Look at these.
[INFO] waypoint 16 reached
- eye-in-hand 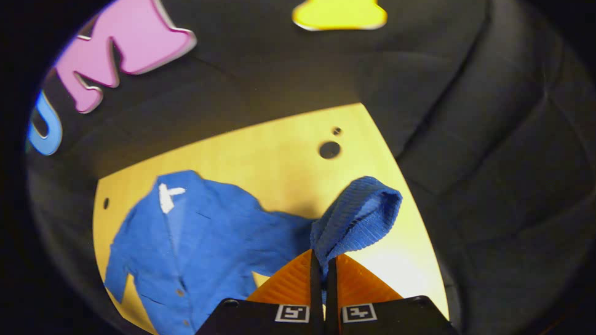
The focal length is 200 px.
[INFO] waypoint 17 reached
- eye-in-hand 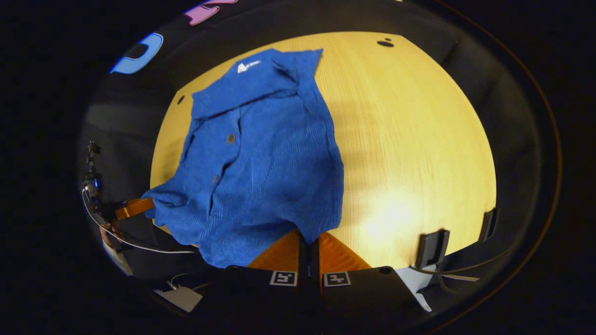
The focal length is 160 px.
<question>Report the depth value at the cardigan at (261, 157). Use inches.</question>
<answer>11 in</answer>
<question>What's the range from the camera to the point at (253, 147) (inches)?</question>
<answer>12 in</answer>
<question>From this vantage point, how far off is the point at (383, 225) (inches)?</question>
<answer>8 in</answer>
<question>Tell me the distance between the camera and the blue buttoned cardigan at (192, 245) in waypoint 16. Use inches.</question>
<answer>14 in</answer>
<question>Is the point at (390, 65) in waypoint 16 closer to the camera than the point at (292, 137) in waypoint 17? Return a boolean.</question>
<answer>False</answer>
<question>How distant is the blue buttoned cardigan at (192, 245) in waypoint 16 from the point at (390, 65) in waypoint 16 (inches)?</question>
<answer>25 in</answer>
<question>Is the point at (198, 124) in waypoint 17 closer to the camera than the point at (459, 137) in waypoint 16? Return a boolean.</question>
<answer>True</answer>
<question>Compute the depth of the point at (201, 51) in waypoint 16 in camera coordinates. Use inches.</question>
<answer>10 in</answer>
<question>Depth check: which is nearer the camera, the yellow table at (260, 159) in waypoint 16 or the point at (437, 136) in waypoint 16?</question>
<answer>The yellow table at (260, 159) in waypoint 16</answer>
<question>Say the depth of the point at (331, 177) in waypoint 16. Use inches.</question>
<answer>16 in</answer>
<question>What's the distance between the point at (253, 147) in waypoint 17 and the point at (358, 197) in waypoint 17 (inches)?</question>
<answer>9 in</answer>
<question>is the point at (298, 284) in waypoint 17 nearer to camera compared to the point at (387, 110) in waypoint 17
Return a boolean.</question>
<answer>True</answer>
